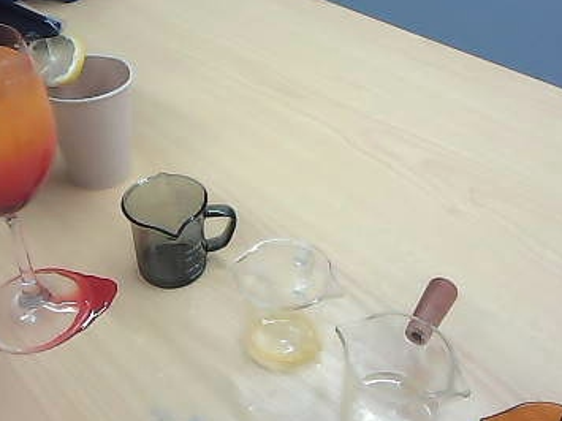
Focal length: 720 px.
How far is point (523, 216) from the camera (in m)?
0.565
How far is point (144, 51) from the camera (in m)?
0.799
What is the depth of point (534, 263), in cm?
52.3
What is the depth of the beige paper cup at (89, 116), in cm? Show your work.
True span ≈ 11.0 cm
Edges: (84, 187), (94, 54)
Span in the image = sqrt((94 - 84)^2 + (187 - 54)^2) = 133 px
Depth = focal length * true span / span in the image = 720 * 11.0 / 133 = 59.5 cm
